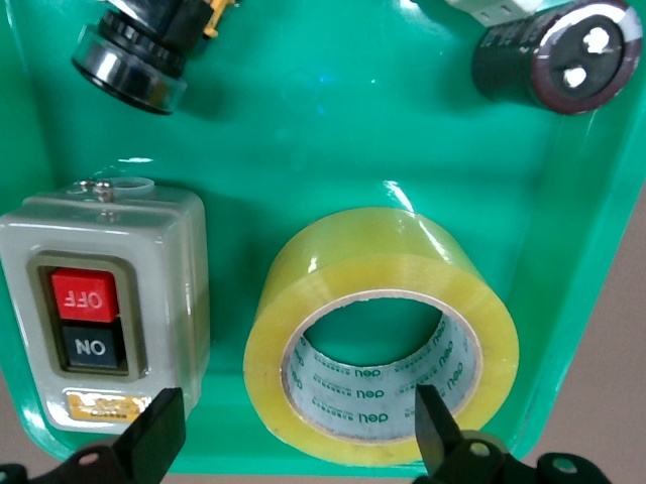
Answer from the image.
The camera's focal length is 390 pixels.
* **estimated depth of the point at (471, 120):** 0.16 m
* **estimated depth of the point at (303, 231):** 0.18 m
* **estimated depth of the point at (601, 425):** 0.24 m
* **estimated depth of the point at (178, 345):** 0.15 m
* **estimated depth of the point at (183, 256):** 0.15 m
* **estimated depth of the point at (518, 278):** 0.19 m
